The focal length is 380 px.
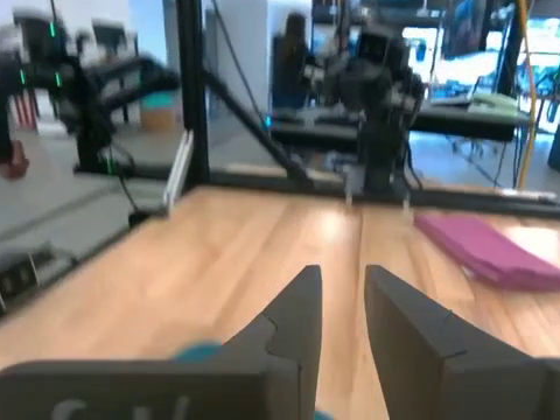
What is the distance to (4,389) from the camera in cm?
3.7

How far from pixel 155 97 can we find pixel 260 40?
4.249 m

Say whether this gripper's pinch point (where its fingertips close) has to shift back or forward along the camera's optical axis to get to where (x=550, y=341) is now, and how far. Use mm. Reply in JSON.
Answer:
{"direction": "forward", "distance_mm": 240}

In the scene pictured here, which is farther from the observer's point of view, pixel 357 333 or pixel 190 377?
pixel 357 333

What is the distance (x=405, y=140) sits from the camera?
670 millimetres

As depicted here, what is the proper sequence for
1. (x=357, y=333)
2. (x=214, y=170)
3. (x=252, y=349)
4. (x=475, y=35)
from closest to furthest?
1. (x=252, y=349)
2. (x=357, y=333)
3. (x=214, y=170)
4. (x=475, y=35)

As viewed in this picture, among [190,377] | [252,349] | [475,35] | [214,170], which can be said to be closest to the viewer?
[190,377]

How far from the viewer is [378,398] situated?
0.290 meters

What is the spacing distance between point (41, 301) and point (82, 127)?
49.8 cm

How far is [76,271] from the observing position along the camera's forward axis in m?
0.471

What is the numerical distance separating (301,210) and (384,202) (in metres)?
0.160

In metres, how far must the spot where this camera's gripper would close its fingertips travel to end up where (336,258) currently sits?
0.405

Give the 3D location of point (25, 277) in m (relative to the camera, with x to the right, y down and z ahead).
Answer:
(-0.256, 0.068, 0.402)

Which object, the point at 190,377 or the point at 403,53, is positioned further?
the point at 403,53

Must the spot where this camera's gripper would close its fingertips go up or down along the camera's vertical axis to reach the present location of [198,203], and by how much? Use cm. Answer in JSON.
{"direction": "up", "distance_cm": 3.0}

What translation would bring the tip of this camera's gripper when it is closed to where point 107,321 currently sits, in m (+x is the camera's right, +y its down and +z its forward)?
(-0.186, 0.090, 0.273)

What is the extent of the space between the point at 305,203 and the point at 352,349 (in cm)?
39.3

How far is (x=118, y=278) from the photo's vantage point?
456mm

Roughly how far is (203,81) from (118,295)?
17.49 inches

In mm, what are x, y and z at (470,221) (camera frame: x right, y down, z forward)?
(322, 19, 609)

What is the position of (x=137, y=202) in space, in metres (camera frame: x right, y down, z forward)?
(-0.252, -0.014, 0.696)

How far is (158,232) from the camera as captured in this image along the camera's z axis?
1.892ft

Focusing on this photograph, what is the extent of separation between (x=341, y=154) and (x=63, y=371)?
1.098 metres

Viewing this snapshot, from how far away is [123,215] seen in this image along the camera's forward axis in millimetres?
643

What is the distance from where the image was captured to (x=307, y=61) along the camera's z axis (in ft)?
1.835

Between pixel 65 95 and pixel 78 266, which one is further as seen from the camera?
pixel 65 95

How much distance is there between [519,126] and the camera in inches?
35.67
